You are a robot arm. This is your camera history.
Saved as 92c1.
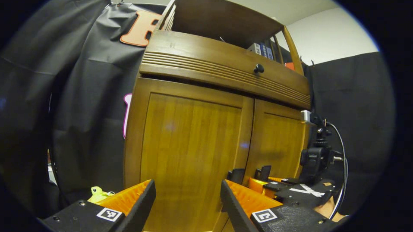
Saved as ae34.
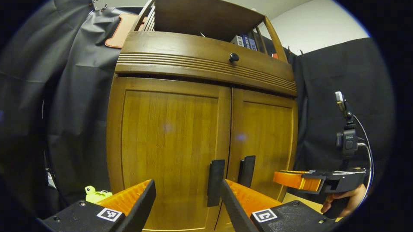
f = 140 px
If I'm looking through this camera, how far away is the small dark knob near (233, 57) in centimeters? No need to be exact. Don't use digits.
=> thirty-two centimetres
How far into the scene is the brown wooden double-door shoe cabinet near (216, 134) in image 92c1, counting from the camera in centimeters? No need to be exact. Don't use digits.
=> thirty centimetres
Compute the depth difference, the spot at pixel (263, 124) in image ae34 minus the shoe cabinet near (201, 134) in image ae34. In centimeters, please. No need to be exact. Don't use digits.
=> six centimetres
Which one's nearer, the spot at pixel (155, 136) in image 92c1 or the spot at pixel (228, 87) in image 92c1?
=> the spot at pixel (155, 136) in image 92c1
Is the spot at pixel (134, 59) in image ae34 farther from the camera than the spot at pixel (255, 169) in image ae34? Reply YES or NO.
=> NO
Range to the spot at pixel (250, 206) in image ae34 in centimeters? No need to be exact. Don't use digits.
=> nine centimetres
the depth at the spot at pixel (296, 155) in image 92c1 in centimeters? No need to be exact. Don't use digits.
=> thirty-eight centimetres
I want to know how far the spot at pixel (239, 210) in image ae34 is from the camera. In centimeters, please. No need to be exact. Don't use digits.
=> eight centimetres
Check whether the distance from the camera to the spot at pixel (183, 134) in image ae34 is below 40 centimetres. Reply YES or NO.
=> YES
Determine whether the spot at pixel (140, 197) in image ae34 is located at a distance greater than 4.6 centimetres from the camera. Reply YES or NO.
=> YES
